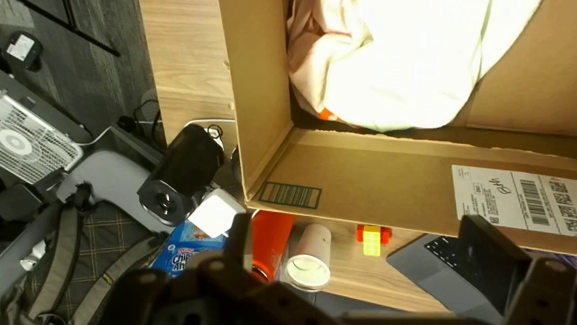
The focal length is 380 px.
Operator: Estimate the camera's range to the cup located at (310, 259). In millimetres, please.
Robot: approx. 755 mm
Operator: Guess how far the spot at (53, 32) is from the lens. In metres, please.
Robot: approx. 1.659 m
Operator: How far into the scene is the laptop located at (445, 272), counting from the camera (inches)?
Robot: approx. 31.4 in
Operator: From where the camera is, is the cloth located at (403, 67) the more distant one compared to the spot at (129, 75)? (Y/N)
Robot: N
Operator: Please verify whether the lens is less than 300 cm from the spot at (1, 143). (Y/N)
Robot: Y
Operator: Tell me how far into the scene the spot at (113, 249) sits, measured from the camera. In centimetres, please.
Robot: approx. 128.8 cm
